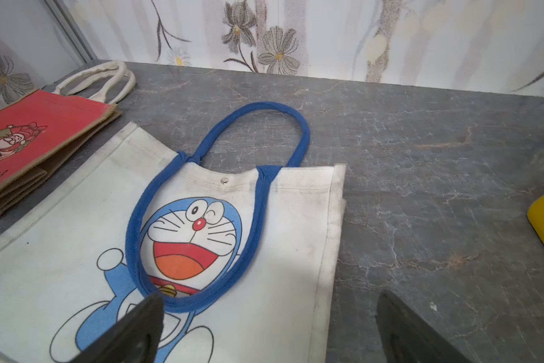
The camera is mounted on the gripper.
What forward advance puts the fingertips level with the canvas bag @ (47,286)?
About 9.1cm, forward only.
Should the TCP slide left or right to align with the canvas bag @ (47,286)?
It's left for the canvas bag @ (47,286).
